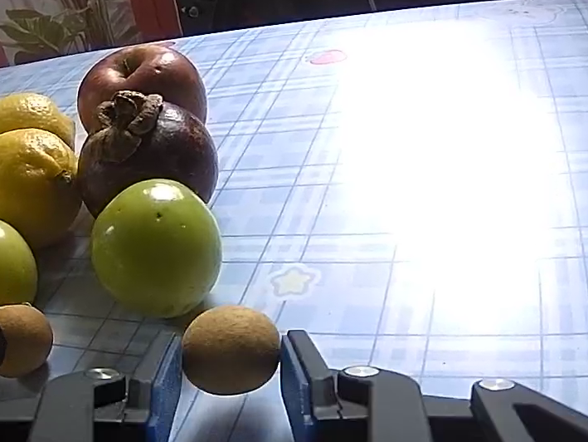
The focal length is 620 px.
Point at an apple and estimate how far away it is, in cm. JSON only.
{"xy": [149, 70], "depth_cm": 29.4}
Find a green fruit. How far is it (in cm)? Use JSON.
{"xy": [154, 238], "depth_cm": 20.1}
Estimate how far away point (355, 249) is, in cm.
22.6
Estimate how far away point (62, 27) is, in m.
1.114
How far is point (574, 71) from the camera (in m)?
0.288
